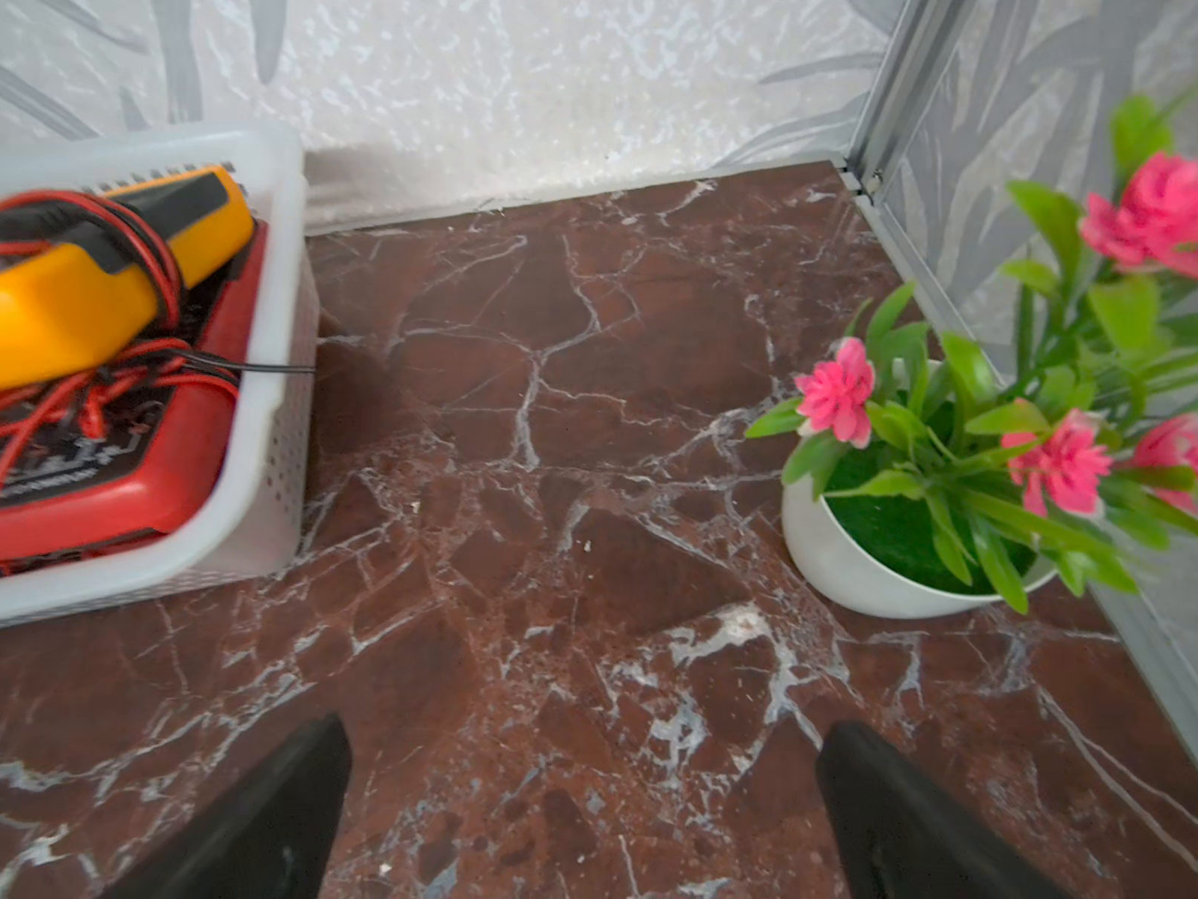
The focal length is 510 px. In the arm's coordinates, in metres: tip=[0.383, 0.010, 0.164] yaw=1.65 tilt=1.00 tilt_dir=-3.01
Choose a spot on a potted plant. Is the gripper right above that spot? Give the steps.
Potted plant: at (963, 485)
Going straight down, the gripper lands at: (602, 762)
Offset right in the picture ~ 0.117 m
Offset up in the picture ~ 0.070 m
Picture right, in the arm's axes = (cos(yaw), sin(yaw)) = (cos(1.65), sin(1.65)) = (-0.079, 0.997)
Picture up, in the arm's axes = (-sin(yaw), cos(yaw)) = (-0.997, -0.079)
Move = offset right * picture right + offset up * picture up = 0.117 * (-0.079, 0.997) + 0.070 * (-0.997, -0.079) = (-0.079, 0.111) m
Goal = tip + move = (0.383, 0.010) + (-0.079, 0.111) = (0.304, 0.121) m
Distance to move = sqrt((-0.079)**2 + 0.111**2) = 0.136 m
Lined up (within 0.02 m)? 0.136 >= 0.02, so no
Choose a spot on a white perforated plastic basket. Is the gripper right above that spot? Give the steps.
White perforated plastic basket: at (259, 535)
Going straight down, the gripper lands at: (602, 762)
Offset right in the picture ~ -0.153 m
Offset up in the picture ~ 0.080 m
Picture right, in the arm's axes = (cos(yaw), sin(yaw)) = (cos(1.65), sin(1.65)) = (-0.079, 0.997)
Picture up, in the arm's axes = (-sin(yaw), cos(yaw)) = (-0.997, -0.079)
Move = offset right * picture right + offset up * picture up = -0.153 * (-0.079, 0.997) + 0.080 * (-0.997, -0.079) = (-0.068, -0.159) m
Goal = tip + move = (0.383, 0.010) + (-0.068, -0.159) = (0.315, -0.149) m
Distance to move = sqrt((-0.068)**2 + (-0.159)**2) = 0.173 m
Lined up (within 0.02 m)? 0.173 >= 0.02, so no
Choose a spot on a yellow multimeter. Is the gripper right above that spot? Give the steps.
Yellow multimeter: at (24, 320)
Going straight down, the gripper lands at: (602, 762)
Offset right in the picture ~ -0.168 m
Offset up in the picture ~ 0.102 m
Picture right, in the arm's axes = (cos(yaw), sin(yaw)) = (cos(1.65), sin(1.65)) = (-0.079, 0.997)
Picture up, in the arm's axes = (-sin(yaw), cos(yaw)) = (-0.997, -0.079)
Move = offset right * picture right + offset up * picture up = -0.168 * (-0.079, 0.997) + 0.102 * (-0.997, -0.079) = (-0.088, -0.176) m
Goal = tip + move = (0.383, 0.010) + (-0.088, -0.176) = (0.295, -0.166) m
Distance to move = sqrt((-0.088)**2 + (-0.176)**2) = 0.197 m
Lined up (within 0.02 m)? 0.197 >= 0.02, so no
